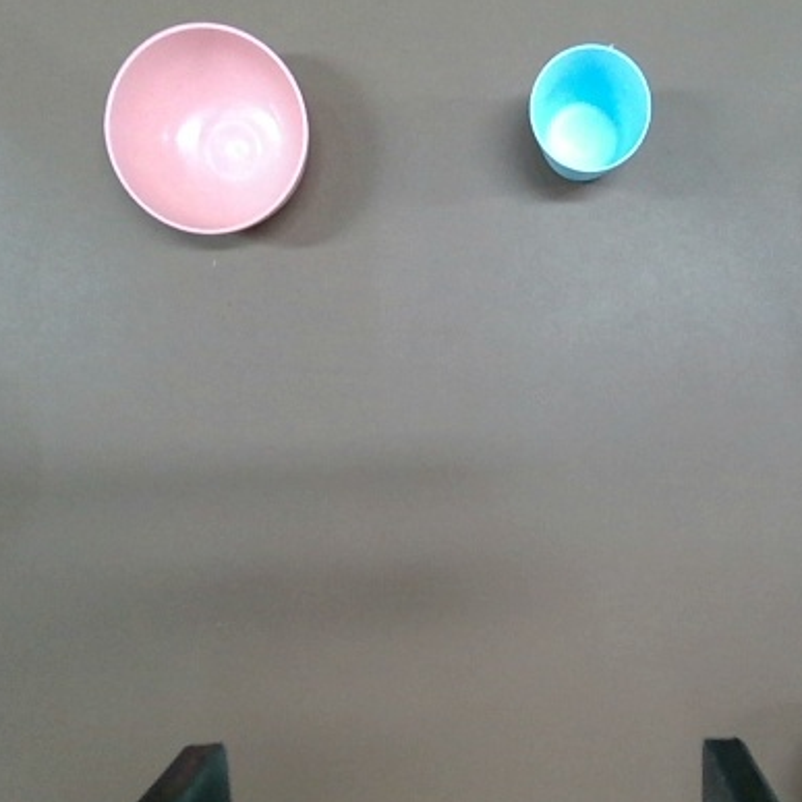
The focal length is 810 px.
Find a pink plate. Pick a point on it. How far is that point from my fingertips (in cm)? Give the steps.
Where the fingertips would meet: at (470, 751), depth: about 16.4 cm
Pink plate: at (208, 135), depth: about 56.3 cm
Forward = object depth - fingertip depth = 56.3 - 16.4 = 39.9 cm
Right of the fingertips: about -21.2 cm
Down from the fingertips: about -28.9 cm
Total distance = sqrt(forward^2 + right^2 + down^2) = sqrt(39.9^2 + (-21.2)^2 + (-28.9)^2) = 53.6 cm
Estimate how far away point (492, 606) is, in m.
0.621
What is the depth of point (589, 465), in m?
0.606
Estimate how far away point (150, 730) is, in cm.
63.7
